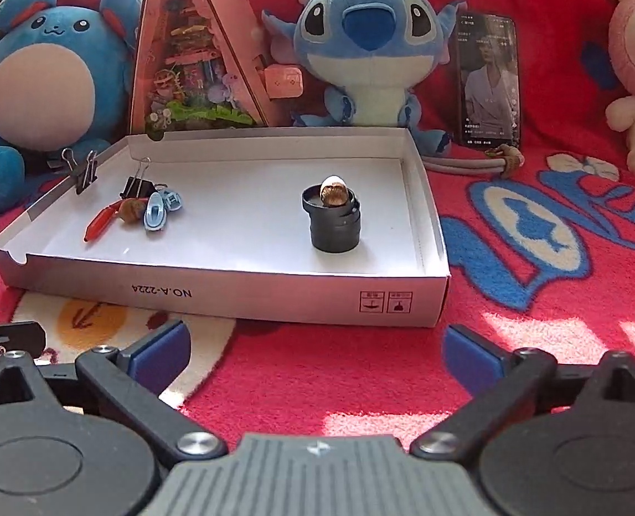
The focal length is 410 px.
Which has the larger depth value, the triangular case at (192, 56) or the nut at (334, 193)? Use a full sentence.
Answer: Of the triangular case at (192, 56) and the nut at (334, 193), the one with the larger depth is the triangular case.
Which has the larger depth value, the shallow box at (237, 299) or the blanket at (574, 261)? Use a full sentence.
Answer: Of the shallow box at (237, 299) and the blanket at (574, 261), the one with the larger depth is the blanket.
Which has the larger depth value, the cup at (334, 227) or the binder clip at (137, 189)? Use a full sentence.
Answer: Of the cup at (334, 227) and the binder clip at (137, 189), the one with the larger depth is the binder clip.
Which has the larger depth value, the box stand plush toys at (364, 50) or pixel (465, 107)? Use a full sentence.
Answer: Of the box stand plush toys at (364, 50) and pixel (465, 107), the one with the larger depth is pixel (465, 107).
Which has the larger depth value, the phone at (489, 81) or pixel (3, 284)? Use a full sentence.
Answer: Of the phone at (489, 81) and pixel (3, 284), the one with the larger depth is the phone at (489, 81).
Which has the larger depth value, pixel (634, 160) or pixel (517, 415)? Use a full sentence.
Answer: Of pixel (634, 160) and pixel (517, 415), the one with the larger depth is pixel (634, 160).
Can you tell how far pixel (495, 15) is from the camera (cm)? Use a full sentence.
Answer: Pixel (495, 15) appears at a camera distance of 38.3 cm.
